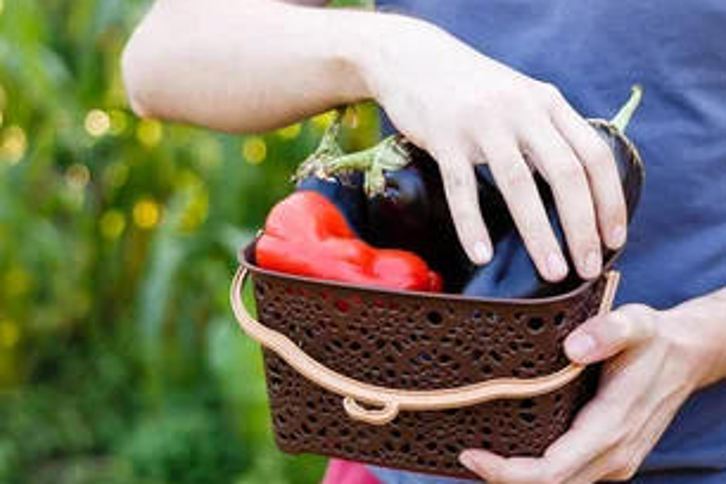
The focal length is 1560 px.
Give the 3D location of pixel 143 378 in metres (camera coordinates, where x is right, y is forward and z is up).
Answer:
(-0.51, 3.58, -0.32)

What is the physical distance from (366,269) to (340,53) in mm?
154

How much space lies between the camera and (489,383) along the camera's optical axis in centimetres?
99

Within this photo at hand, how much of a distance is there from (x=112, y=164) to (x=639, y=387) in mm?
2479

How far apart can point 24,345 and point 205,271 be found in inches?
19.4

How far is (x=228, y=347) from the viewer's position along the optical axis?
3166 mm

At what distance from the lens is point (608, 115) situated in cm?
114

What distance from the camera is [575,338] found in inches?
38.9

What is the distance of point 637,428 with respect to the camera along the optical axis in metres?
1.05

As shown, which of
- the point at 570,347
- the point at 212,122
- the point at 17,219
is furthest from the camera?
the point at 17,219

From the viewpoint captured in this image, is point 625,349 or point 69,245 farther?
point 69,245

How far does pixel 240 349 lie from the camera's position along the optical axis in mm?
3146

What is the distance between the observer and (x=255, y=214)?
335 cm

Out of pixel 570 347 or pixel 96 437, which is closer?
pixel 570 347

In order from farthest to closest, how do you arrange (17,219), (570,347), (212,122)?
(17,219) > (212,122) > (570,347)

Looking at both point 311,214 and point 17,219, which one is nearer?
point 311,214

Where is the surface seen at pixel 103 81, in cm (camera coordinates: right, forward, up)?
(-56, 335, 35)

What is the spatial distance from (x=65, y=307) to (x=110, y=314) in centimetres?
20

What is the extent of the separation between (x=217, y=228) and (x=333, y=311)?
7.46ft

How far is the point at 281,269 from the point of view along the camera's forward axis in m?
1.06

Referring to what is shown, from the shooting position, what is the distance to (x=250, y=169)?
328cm

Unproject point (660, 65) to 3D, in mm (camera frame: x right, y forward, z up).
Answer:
(212, 1127, 126)

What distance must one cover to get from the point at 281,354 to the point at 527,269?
0.18 m
